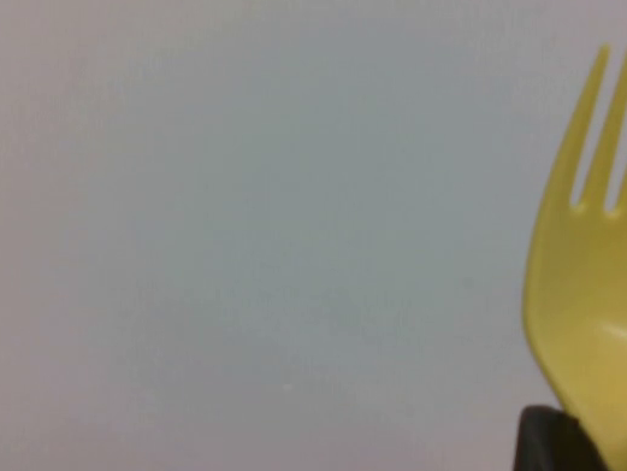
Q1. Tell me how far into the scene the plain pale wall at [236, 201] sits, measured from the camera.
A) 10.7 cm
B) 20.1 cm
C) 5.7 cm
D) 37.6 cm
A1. D

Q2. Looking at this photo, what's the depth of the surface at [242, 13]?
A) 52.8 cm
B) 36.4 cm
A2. B

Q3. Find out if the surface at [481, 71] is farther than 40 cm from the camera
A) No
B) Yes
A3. A

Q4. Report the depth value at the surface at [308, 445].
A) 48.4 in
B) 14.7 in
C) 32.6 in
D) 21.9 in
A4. B

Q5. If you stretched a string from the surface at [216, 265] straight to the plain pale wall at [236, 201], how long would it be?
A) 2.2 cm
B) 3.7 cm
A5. B

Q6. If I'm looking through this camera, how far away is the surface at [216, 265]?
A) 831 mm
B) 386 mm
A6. B

